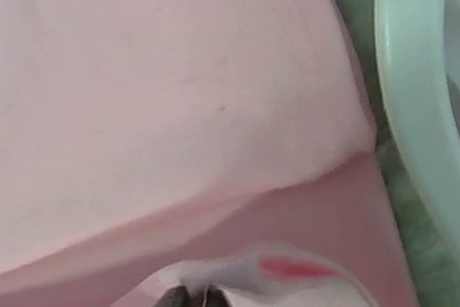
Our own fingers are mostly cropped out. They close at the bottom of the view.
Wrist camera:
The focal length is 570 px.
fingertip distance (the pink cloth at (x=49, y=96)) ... 9.6 cm
